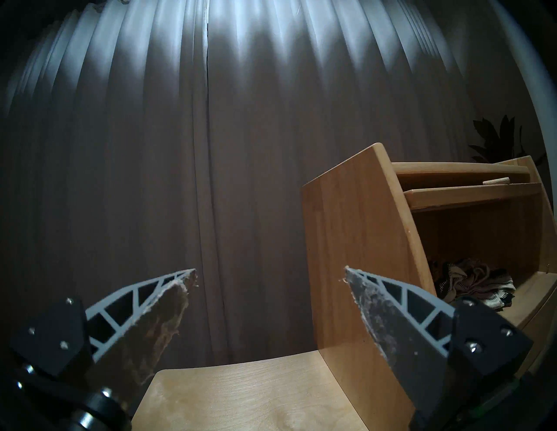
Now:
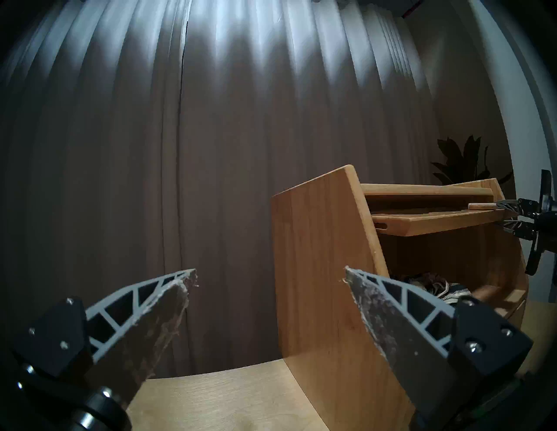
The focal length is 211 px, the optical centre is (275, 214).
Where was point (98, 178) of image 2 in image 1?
[135, 180]
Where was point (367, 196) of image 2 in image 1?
[400, 174]
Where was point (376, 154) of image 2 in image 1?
[411, 138]
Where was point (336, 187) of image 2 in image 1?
[365, 168]
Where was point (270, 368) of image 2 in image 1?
[305, 359]
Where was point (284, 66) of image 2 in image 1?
[307, 55]
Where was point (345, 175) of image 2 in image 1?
[374, 153]
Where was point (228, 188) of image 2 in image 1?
[259, 183]
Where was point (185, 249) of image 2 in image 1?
[220, 243]
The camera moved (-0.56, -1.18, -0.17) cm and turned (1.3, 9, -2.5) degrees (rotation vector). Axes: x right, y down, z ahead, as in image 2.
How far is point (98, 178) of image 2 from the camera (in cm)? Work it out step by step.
In image 1: (135, 180)
Lens distortion: too large to triangulate
Depth ≈ 82.8 cm
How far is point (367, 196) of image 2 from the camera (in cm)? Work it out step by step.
In image 1: (400, 174)
Lens distortion: too large to triangulate
Depth ≈ 24.8 cm
